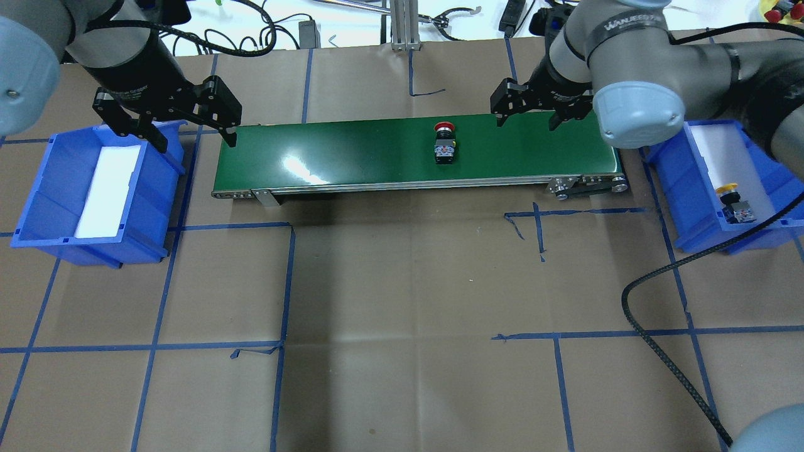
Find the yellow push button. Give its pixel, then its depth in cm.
(736, 211), 79.7 cm
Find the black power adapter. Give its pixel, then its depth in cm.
(309, 33), 120.9 cm
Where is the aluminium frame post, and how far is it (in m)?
(404, 14), 0.974 m
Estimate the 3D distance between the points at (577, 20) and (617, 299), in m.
0.513
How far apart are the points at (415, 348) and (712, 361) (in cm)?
50.5
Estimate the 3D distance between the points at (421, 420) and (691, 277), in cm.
55.3
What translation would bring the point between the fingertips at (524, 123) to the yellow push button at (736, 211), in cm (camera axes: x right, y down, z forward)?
40.2, 14.6, 6.3
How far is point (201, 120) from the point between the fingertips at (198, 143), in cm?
7.7
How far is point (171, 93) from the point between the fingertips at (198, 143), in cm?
12.2
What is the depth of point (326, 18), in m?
1.239
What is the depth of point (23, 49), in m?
0.274
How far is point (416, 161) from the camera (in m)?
0.864
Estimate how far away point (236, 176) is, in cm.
86.7
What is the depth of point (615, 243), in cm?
83.9
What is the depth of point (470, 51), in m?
1.055
